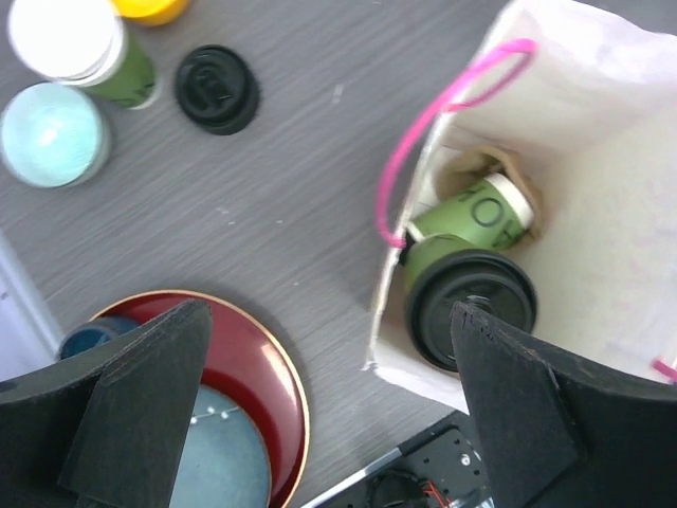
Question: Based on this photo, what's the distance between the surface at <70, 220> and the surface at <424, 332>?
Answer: Approximately 17.3 inches

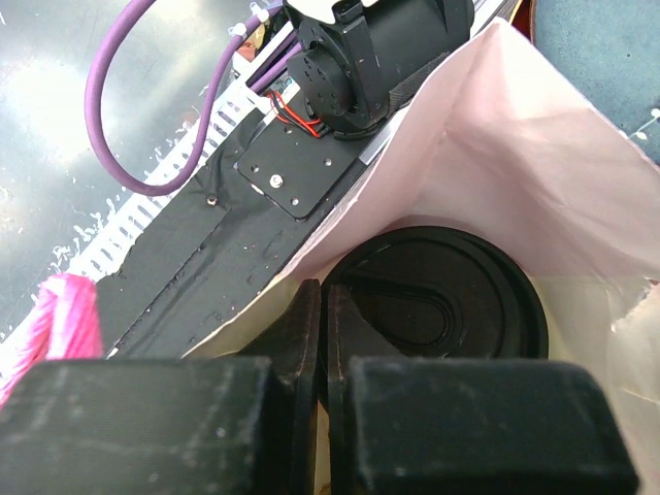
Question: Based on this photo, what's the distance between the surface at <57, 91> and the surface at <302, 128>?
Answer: Approximately 8.0 inches

